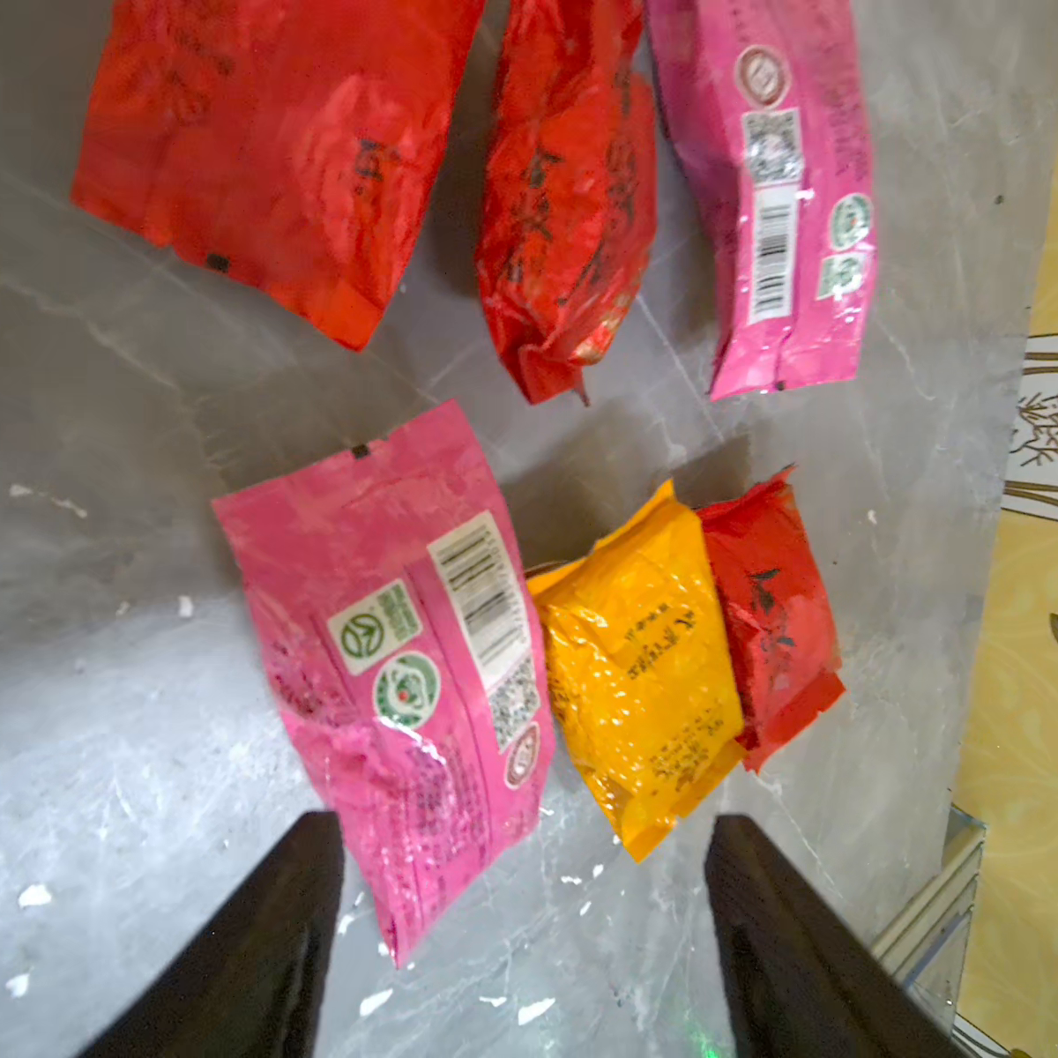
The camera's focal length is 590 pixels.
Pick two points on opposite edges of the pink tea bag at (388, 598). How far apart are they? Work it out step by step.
True span: about 10.1 cm
Endpoints: (329, 458), (496, 857)
Apparent span = sqrt((496 - 329)^2 + (857 - 458)^2) = 433 px
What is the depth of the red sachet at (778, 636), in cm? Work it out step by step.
True span: about 9.1 cm
Endpoints: (752, 488), (796, 735)
Apparent span = sqrt((796 - 752)^2 + (735 - 488)^2) = 251 px
Depth = focal length * true span / apparent span = 590 * 9.1 / 251 = 21.4 cm
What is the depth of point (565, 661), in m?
0.15
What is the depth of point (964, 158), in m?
0.30
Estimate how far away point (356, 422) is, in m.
0.14
